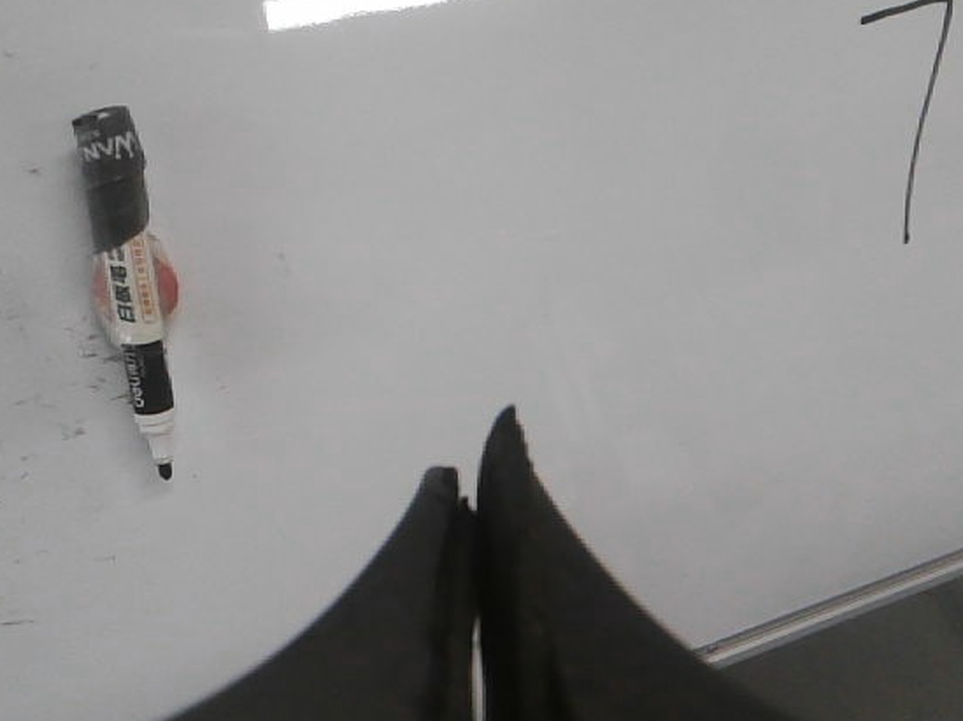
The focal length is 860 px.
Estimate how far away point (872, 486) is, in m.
0.459
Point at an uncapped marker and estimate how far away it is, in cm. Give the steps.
Pixel: (128, 285)
Edges: (105, 107), (152, 458)
Span in the image = √((152 - 105)² + (458 - 107)²) = 354 px
Real span ≈ 12.9 cm
Depth = focal length · real span / span in the image = 860 · 12.9 / 354 = 31.3 cm
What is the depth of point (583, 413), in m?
0.399
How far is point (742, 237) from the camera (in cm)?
39.6
